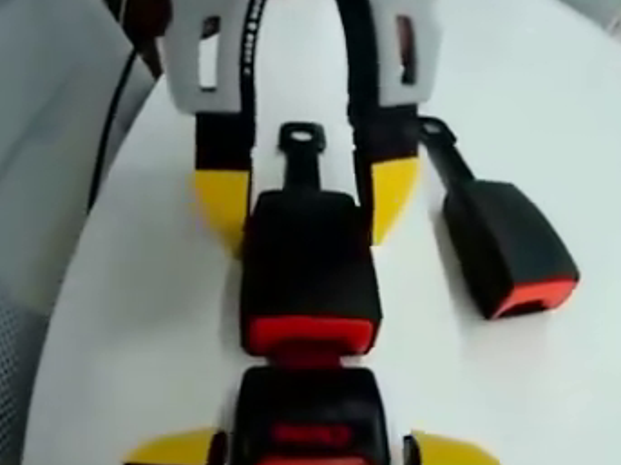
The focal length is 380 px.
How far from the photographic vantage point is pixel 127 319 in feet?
0.493

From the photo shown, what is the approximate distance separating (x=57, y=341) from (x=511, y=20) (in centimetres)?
78.4

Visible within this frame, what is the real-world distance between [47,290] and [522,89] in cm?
44.1

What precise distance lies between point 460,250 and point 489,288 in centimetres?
3.0

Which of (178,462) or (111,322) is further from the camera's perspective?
(111,322)

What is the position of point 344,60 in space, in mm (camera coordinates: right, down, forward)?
(32, -156, 322)

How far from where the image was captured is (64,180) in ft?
0.632

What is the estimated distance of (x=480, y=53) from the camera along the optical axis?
0.391 metres

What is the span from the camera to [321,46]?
341 mm

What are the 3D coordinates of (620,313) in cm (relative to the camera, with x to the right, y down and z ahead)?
(18.9, 4.3, 17.2)

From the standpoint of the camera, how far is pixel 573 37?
62.7 centimetres

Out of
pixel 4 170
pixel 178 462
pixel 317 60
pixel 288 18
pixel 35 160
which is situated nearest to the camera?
pixel 178 462

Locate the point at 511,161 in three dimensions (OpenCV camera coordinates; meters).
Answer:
(0.145, -0.054, 0.248)

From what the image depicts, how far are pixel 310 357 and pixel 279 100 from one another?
0.650ft

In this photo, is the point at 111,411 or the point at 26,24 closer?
the point at 111,411

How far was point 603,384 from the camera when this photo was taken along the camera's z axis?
0.470 ft

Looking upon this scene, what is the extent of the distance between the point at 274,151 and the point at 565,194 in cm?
20.8

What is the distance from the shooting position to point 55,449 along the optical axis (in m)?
0.109

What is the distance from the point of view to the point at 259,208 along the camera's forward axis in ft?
0.523

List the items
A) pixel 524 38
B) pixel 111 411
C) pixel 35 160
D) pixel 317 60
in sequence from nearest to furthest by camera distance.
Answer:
pixel 111 411 < pixel 35 160 < pixel 317 60 < pixel 524 38

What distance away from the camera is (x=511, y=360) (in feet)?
0.496

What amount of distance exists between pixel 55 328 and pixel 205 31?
0.141 meters

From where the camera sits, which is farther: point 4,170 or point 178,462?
point 4,170
